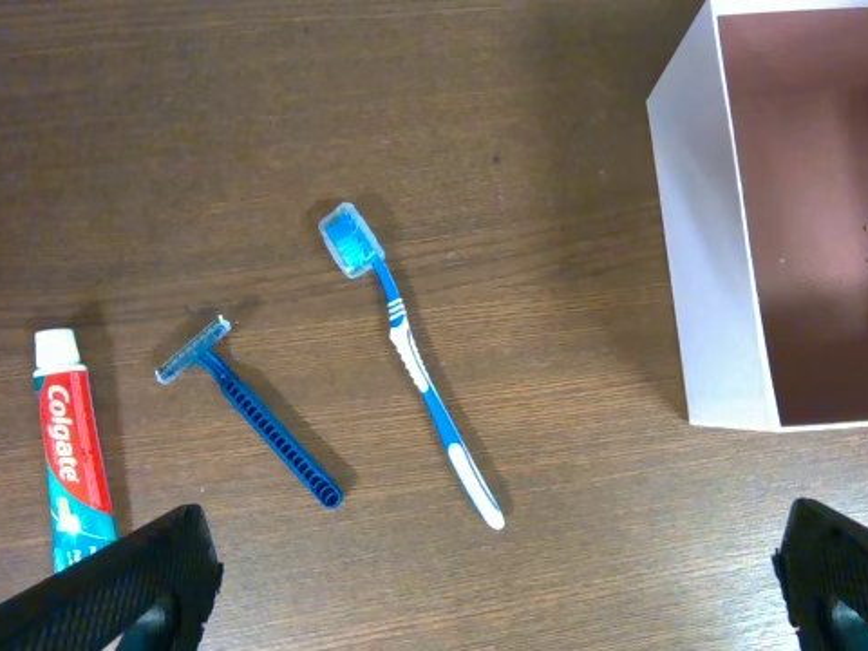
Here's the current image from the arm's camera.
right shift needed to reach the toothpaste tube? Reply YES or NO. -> NO.
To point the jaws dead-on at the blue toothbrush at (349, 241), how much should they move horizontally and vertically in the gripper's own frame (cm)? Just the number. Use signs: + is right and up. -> [-8.1, -2.4]
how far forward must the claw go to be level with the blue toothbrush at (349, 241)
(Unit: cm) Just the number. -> 22.8
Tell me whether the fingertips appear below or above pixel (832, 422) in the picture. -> Below.
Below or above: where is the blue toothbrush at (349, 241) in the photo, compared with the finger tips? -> Above.
